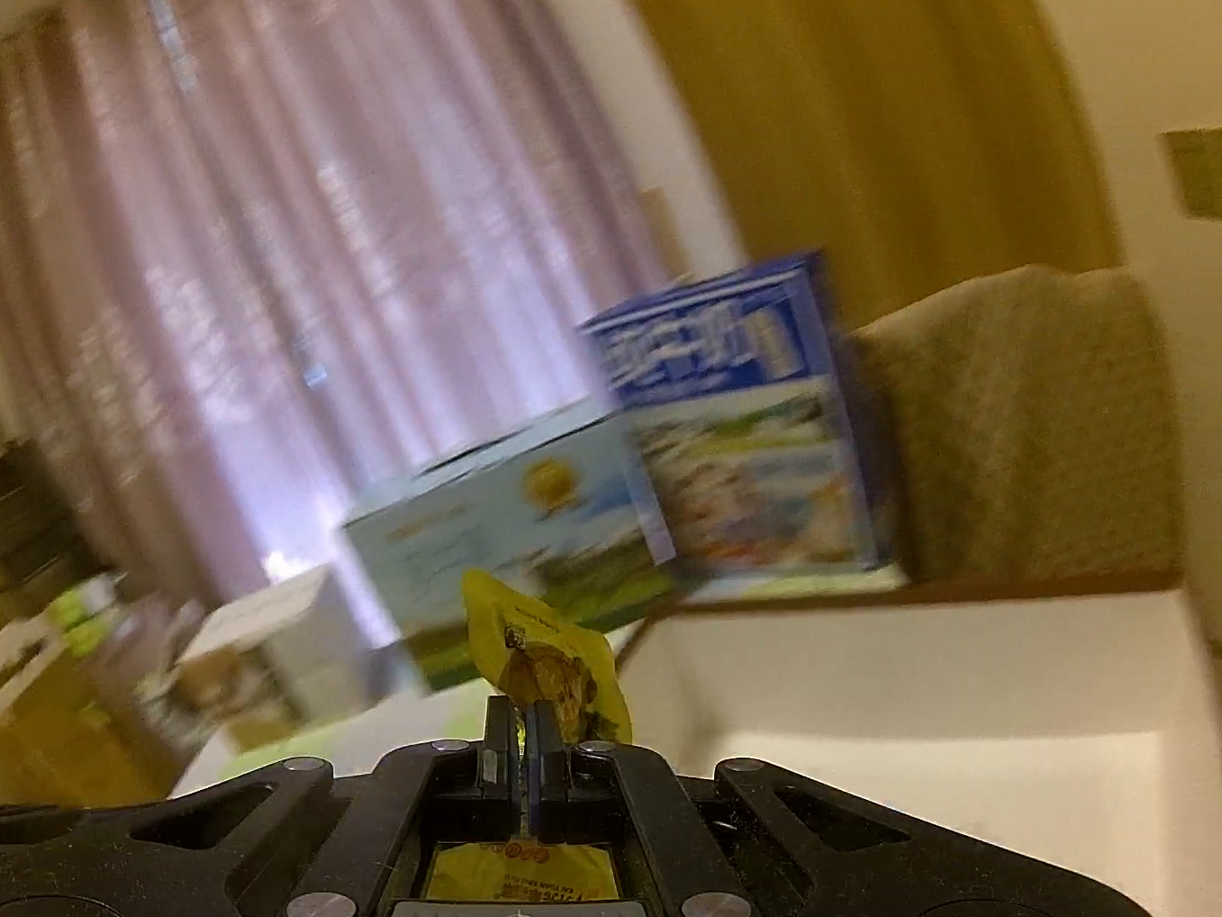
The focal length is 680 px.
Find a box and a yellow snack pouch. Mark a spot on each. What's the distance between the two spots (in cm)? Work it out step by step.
Box: pixel (552, 510), depth ≈ 60.8 cm
Yellow snack pouch: pixel (527, 648), depth ≈ 13.8 cm
Gap across the image ≈ 6.6 cm
Depth gap = 60.8 − 13.8 = 47.0 cm
Straight-line distance = √(gap across the image² + depth gap²) = √(6.6² + 47.0²) = 47.5 cm
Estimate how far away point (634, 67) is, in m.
1.123
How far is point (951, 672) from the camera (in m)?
0.332
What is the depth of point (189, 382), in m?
1.588
